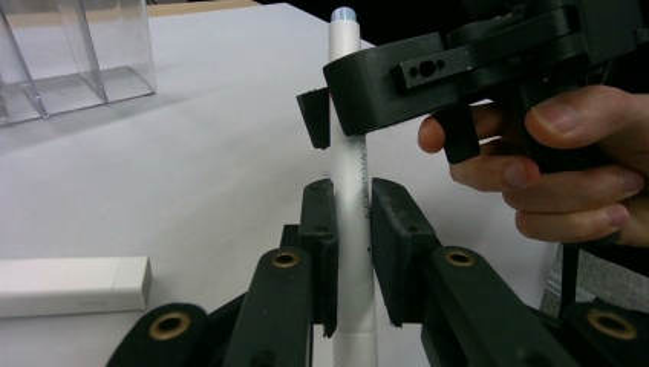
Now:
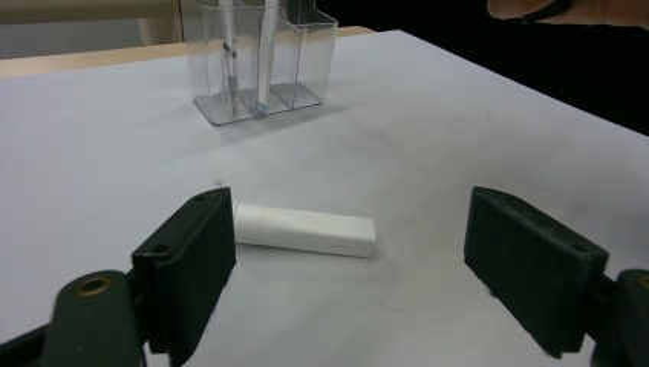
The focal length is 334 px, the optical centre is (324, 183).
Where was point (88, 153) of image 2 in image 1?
out of view
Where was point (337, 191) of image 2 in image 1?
[133, 214]
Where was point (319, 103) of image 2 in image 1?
[150, 93]
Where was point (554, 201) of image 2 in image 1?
[417, 197]
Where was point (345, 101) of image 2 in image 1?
[188, 89]
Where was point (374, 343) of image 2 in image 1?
out of view
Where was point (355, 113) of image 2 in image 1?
[197, 104]
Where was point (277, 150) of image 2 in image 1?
[63, 161]
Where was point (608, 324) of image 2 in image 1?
on the gripper
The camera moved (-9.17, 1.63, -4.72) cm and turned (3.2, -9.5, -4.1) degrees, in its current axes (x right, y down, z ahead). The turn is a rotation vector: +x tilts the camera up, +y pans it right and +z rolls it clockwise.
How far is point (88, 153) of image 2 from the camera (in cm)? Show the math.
Same point in image 1: out of view, so can't triangulate
Estimated depth ≈ 24.9 cm
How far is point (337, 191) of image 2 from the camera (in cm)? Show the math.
Same point in image 1: (133, 214)
Lens distortion: small
Corrected for the turn = (133, 214) rotated by (-3.2, 9.5, 4.1) degrees = (198, 219)
Shift in x = 198 - 337 = -139 px
Pixels from centre = 198 - 324 = -126 px
Depth = (focal length * move right - pixels from centre * move ahead) / shift = (334 * (-9.17) - (-126) * (-4.72)) / (-139) = (-3062.78 - 594.72) / (-139) = -3657.5 / (-139) = 26.3 cm
